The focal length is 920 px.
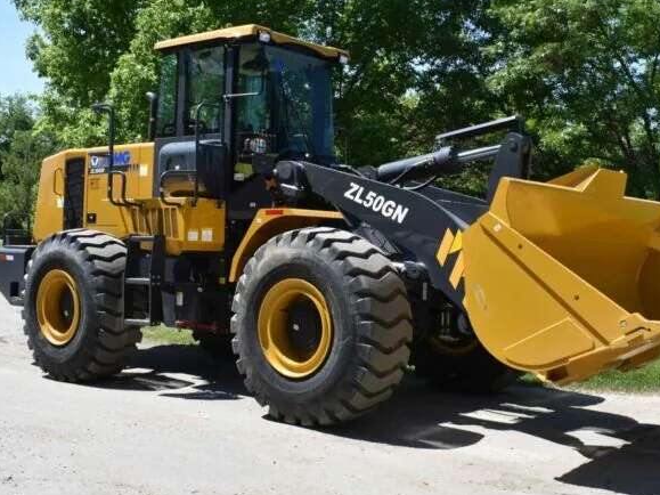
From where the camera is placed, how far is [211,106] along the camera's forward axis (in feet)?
28.4

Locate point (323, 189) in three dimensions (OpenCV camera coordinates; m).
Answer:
(-0.06, -0.50, 7.94)

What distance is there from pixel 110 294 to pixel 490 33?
1317 centimetres

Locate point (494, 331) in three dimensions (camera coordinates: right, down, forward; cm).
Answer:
(111, 57, 627)

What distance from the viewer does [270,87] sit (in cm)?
863

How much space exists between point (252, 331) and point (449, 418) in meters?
1.84

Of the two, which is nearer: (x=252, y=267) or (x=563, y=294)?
(x=563, y=294)

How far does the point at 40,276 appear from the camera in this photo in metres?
9.47

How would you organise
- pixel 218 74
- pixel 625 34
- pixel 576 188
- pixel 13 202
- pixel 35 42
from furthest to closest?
pixel 13 202
pixel 35 42
pixel 625 34
pixel 218 74
pixel 576 188

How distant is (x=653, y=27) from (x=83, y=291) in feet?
40.7

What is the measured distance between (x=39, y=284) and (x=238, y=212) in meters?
2.37

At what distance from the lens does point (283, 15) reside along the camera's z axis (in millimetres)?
16848

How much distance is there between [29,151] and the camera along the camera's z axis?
4074cm

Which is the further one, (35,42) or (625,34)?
(35,42)

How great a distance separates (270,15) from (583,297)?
1194cm

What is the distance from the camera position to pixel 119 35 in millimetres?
19831

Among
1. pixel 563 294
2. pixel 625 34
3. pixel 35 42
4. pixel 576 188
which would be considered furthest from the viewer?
pixel 35 42

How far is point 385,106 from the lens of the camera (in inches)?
766

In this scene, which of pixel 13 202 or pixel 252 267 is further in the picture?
pixel 13 202

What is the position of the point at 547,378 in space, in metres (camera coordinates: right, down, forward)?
(1.41, 0.84, 5.99)

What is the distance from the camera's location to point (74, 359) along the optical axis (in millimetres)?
9019

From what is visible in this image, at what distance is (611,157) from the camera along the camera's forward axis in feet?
62.2

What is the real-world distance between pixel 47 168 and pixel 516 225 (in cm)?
640
